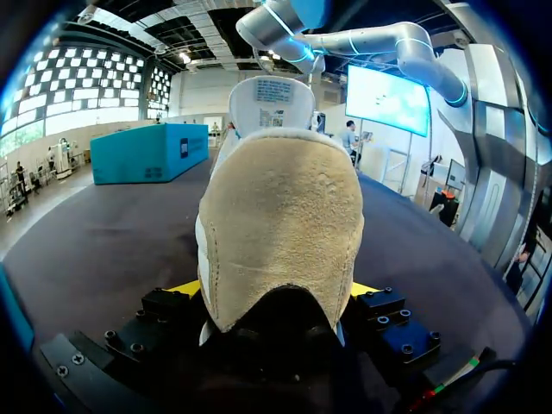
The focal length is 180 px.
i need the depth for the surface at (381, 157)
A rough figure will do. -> 321 cm
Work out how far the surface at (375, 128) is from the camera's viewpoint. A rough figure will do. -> 320 cm
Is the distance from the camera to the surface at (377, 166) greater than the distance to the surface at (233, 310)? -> Yes
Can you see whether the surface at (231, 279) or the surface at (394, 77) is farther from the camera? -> The surface at (394, 77)
